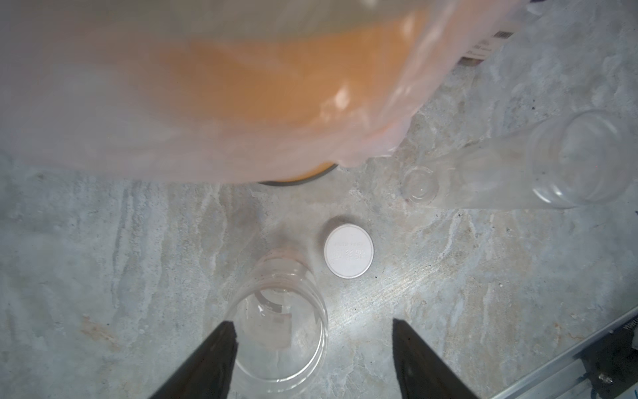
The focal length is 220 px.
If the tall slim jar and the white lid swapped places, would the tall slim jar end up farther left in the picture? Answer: Yes.
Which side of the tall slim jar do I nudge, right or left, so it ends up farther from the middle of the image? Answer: Left.
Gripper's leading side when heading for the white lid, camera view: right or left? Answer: Right.
